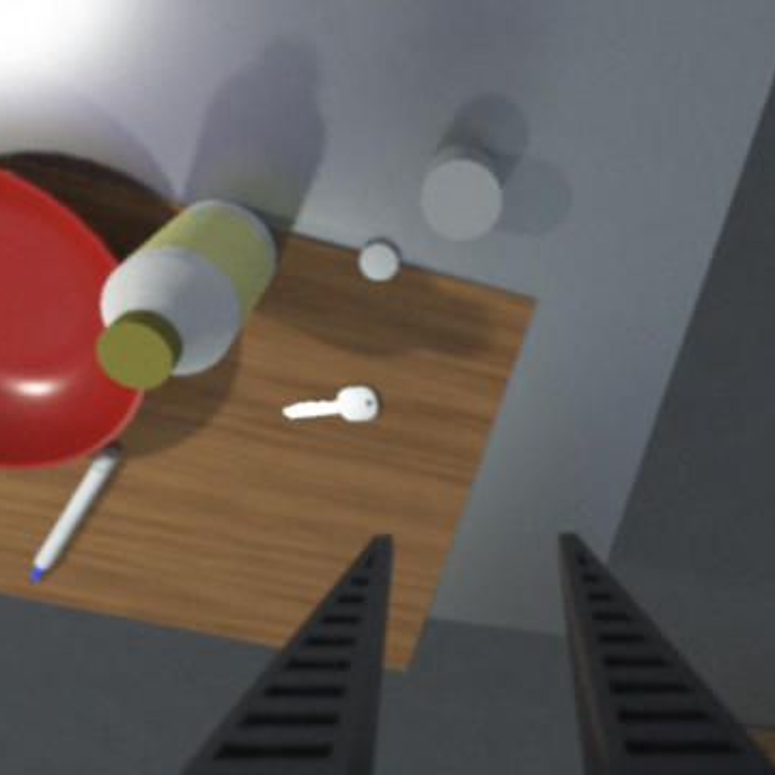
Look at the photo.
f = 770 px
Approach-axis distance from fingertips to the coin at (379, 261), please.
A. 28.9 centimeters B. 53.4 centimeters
A

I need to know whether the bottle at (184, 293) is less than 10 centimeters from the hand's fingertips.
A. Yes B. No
B

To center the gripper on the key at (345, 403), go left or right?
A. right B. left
B

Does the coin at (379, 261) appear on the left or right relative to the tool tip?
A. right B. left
B

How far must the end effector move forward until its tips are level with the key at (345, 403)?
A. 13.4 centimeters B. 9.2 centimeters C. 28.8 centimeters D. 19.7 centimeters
C

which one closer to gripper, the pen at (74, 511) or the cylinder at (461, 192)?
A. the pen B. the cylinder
B

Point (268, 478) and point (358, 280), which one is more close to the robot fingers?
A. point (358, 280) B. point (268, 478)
A

